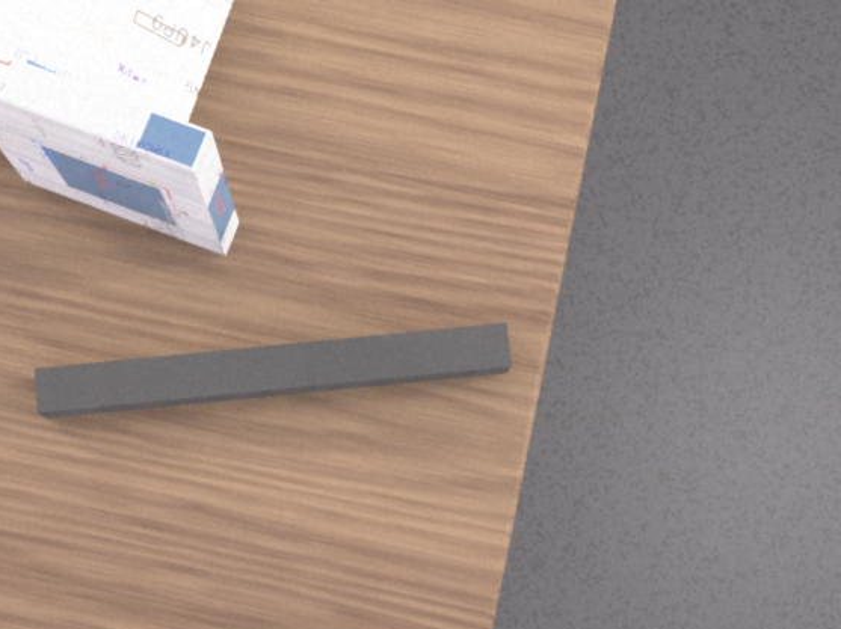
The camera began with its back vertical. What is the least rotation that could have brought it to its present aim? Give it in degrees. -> 79
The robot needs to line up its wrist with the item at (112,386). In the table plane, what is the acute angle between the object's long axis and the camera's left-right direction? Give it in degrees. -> 6
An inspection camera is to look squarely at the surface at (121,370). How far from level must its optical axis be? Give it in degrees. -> 90
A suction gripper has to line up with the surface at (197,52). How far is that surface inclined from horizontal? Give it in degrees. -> 34
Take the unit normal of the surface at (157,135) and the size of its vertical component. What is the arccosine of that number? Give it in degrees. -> 0
